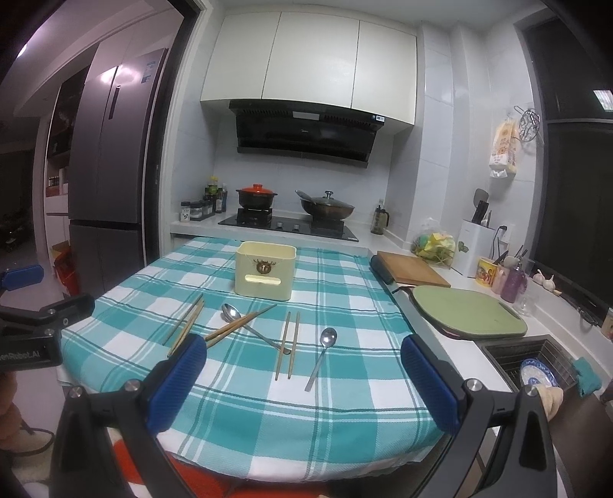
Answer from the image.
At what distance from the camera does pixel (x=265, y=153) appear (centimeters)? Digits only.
149.6
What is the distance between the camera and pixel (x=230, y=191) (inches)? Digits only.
62.4
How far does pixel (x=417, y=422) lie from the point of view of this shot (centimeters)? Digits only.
28.5
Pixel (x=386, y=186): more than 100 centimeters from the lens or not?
Yes
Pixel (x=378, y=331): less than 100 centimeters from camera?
Yes
